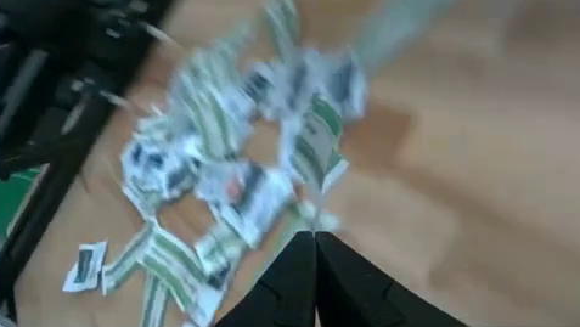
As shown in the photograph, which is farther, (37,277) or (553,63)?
(37,277)

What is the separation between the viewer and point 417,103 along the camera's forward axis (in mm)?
222

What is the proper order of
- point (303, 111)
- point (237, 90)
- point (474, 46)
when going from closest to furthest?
point (474, 46) → point (303, 111) → point (237, 90)

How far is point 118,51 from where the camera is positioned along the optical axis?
53.3cm

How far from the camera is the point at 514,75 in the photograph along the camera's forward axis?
192 millimetres

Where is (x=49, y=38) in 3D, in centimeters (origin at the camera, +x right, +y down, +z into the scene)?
(-29.5, -15.3, 47.7)

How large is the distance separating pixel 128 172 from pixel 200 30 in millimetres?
182

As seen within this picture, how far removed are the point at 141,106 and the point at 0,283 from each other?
327mm

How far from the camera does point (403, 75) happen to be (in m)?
0.236

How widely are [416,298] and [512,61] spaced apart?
172 millimetres

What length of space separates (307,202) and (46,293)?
39.4cm

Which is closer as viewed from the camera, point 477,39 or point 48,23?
point 477,39

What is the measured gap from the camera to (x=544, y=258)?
0.504 feet

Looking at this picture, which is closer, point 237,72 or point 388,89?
point 388,89

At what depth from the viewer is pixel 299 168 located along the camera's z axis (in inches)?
10.28

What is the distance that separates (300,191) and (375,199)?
0.054m

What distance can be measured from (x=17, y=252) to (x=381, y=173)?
553mm

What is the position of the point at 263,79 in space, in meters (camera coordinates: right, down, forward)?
(-0.022, -0.069, 0.328)

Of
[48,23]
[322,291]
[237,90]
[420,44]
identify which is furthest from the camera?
[48,23]

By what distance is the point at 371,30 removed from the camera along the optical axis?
26.8cm

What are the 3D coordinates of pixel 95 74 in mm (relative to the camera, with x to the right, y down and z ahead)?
(-269, -122, 538)

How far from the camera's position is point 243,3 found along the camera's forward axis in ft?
1.351

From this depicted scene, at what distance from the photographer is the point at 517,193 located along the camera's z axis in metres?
0.170
